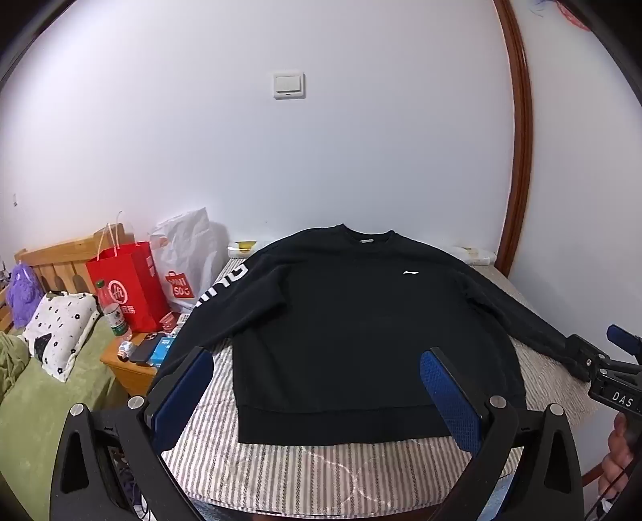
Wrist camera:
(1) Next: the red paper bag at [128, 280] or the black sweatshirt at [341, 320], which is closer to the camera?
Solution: the black sweatshirt
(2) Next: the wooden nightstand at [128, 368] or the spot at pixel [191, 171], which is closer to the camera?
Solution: the wooden nightstand at [128, 368]
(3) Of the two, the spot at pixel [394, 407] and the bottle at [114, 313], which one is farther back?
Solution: the bottle at [114, 313]
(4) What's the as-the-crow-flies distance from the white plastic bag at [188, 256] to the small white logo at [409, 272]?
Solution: about 62.1 centimetres
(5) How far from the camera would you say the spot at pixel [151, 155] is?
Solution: about 58.5 centimetres
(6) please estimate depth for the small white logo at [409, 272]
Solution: about 63.5 centimetres
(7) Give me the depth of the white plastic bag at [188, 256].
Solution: about 63.3 centimetres
